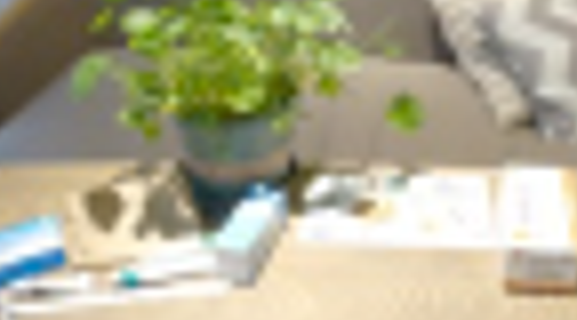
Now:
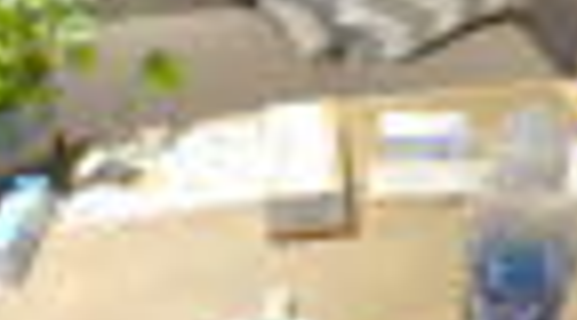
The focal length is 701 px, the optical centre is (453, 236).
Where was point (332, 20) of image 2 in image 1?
[532, 90]
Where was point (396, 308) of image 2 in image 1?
out of view
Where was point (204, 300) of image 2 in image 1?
out of view
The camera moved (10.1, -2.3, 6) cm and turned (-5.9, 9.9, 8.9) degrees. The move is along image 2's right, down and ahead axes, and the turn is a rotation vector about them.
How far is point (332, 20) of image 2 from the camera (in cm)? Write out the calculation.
Same point in image 1: (532, 90)
Lens distortion: too large to triangulate
Depth ≈ 136.4 cm
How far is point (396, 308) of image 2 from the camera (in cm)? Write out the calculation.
Same point in image 1: out of view, so can't triangulate
Depth ≈ 57.2 cm
